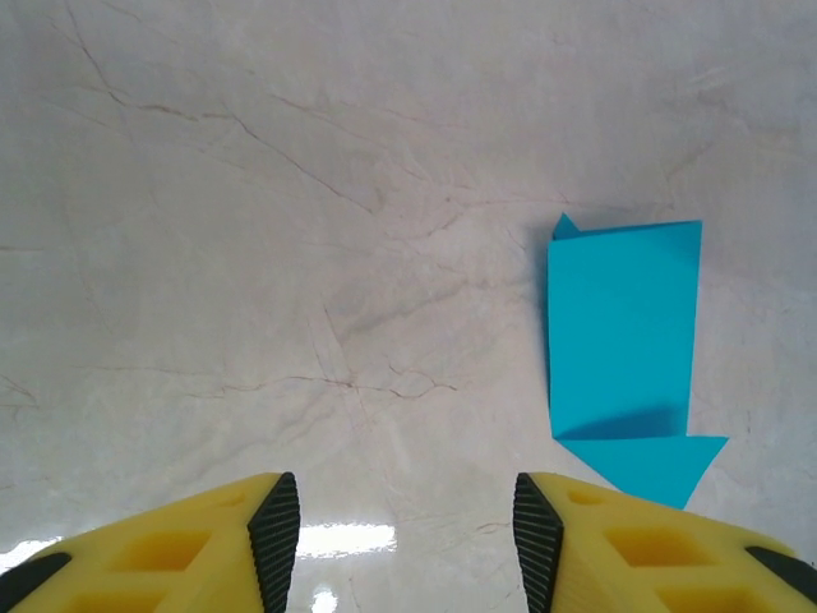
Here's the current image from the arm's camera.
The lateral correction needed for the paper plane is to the right.
